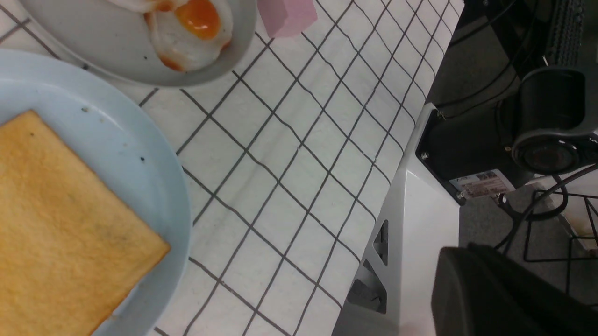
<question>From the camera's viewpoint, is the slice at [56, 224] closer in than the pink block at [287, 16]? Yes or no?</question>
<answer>Yes</answer>
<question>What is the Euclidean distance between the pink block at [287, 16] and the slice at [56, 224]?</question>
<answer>Roughly 247 millimetres in a straight line.</answer>
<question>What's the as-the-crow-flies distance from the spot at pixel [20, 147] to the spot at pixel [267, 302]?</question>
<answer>I get 198 millimetres.</answer>
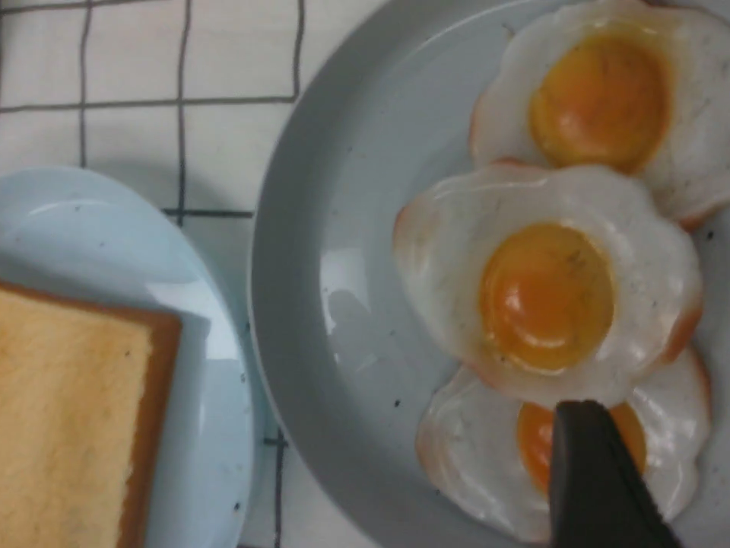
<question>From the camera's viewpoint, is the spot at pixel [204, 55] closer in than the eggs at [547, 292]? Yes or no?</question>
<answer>No</answer>
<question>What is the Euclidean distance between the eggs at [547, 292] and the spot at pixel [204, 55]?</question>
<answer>Roughly 161 millimetres in a straight line.</answer>
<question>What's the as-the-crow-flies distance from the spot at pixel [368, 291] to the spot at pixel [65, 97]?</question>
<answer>I get 160 millimetres.</answer>
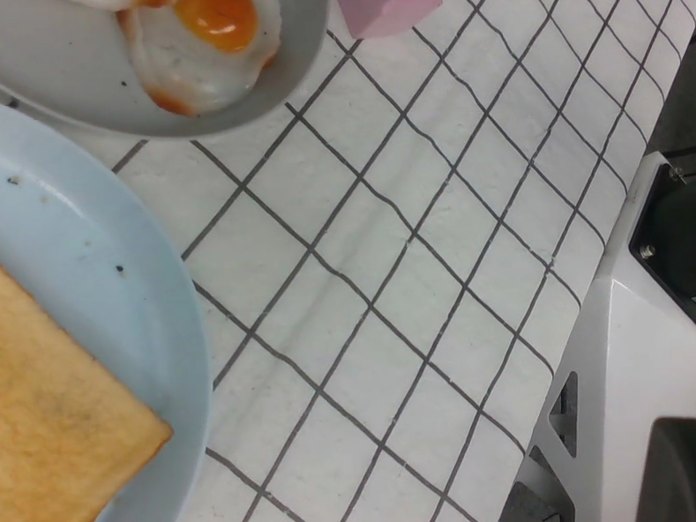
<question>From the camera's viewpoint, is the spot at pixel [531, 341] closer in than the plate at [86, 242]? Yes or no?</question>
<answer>No</answer>
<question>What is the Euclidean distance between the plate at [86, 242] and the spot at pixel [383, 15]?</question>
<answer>Roughly 178 millimetres in a straight line.</answer>
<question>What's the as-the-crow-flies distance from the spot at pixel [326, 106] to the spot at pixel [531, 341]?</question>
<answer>I get 163 millimetres.</answer>
